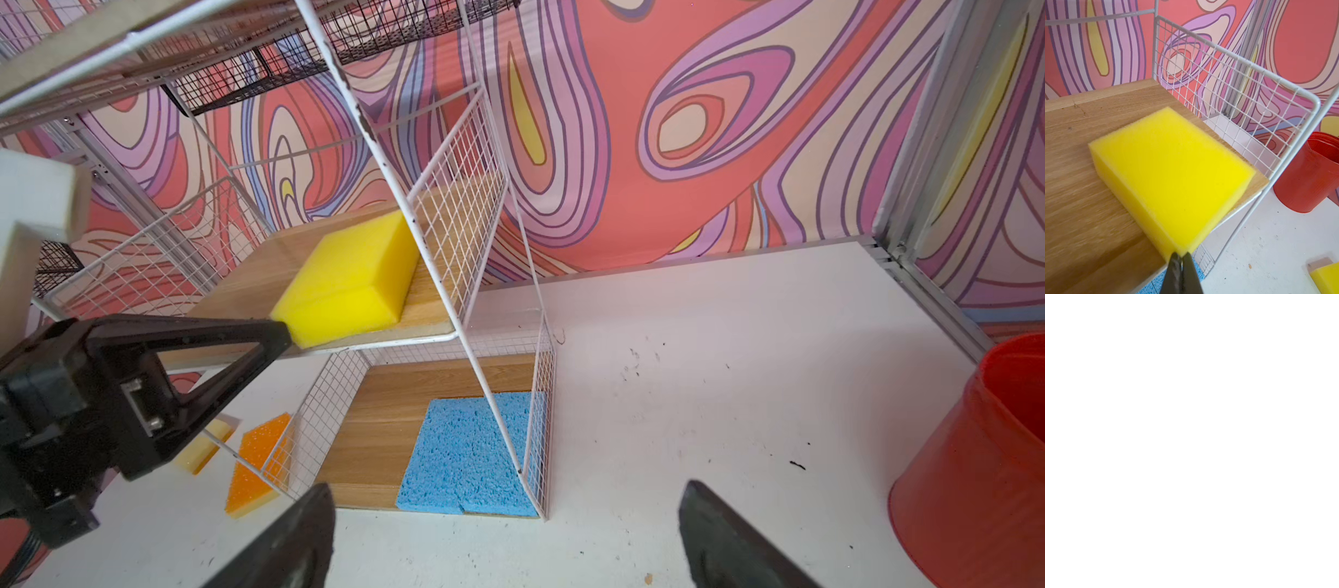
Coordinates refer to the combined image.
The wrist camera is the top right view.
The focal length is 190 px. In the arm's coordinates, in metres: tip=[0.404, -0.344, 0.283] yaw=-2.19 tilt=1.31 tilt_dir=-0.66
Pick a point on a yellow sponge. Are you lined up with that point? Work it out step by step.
Yellow sponge: at (1171, 177)
Where the gripper would land if lowered vertically: (1178, 266)
Offset right in the picture: about -0.007 m
Offset up in the picture: about 0.039 m
Picture right, in the arm's axes = (cos(yaw), sin(yaw)) = (cos(-2.19), sin(-2.19)) = (-0.580, -0.814)
Picture up, in the arm's axes = (-sin(yaw), cos(yaw)) = (0.814, -0.580)
Move = offset right * picture right + offset up * picture up = -0.007 * (-0.580, -0.814) + 0.039 * (0.814, -0.580) = (0.036, -0.017) m
New position = tip + move = (0.404, -0.344) + (0.036, -0.017) = (0.440, -0.361) m
Length of the move = sqrt(0.036^2 + (-0.017)^2) = 0.040 m
Lined up (within 0.02 m)? 0.040 >= 0.02, so no
